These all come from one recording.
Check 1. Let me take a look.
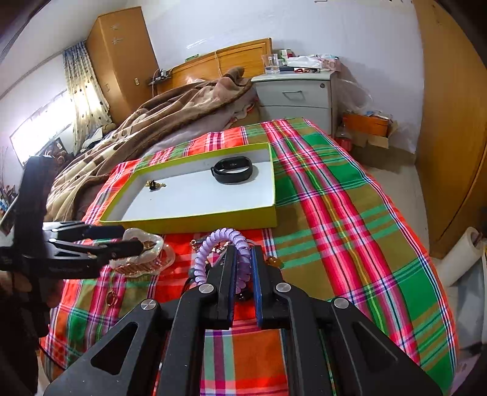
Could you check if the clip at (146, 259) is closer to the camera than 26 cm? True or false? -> True.
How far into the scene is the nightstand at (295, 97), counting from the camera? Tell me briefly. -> Around 77.3 cm.
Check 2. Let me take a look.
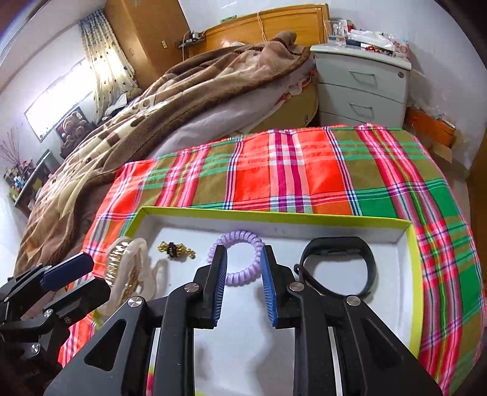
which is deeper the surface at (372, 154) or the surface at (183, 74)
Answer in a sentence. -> The surface at (183, 74) is more distant.
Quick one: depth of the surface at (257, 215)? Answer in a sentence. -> I'd estimate 15.5 cm.
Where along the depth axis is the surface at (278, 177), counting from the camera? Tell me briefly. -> Roughly 20.5 cm.
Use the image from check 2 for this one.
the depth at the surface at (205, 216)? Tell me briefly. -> 17.6 cm.
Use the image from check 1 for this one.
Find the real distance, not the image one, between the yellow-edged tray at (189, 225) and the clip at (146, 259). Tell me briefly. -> About 6.6 cm, straight-line.
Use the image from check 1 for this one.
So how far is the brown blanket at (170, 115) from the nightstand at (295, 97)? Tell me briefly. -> Close to 58.4 cm.
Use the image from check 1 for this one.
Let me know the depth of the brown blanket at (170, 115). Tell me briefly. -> 69.6 cm or so.
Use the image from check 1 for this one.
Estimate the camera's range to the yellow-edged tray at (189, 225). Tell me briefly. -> 21.6 cm, roughly.
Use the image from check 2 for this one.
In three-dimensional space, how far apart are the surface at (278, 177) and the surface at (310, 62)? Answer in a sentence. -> It's about 72.0 cm.
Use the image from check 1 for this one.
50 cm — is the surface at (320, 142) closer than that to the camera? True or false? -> True.
